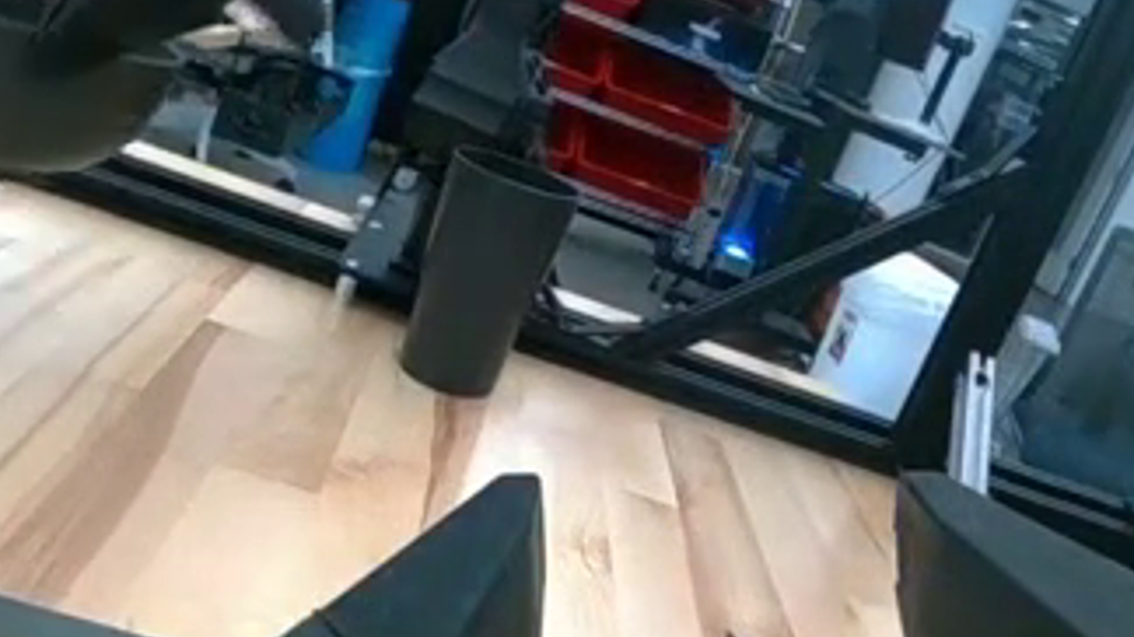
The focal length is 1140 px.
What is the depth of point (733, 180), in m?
4.39
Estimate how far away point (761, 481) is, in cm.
72.0
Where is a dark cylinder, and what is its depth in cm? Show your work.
Pixel: (502, 201)
Opposite edges: (425, 254), (532, 296)
Span in the image = sqrt((532 - 425)^2 + (296 - 254)^2) = 115 px
True span: about 6.6 cm
Depth = focal length * true span / span in the image = 1140 * 6.6 / 115 = 65.4 cm
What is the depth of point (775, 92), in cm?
431.0
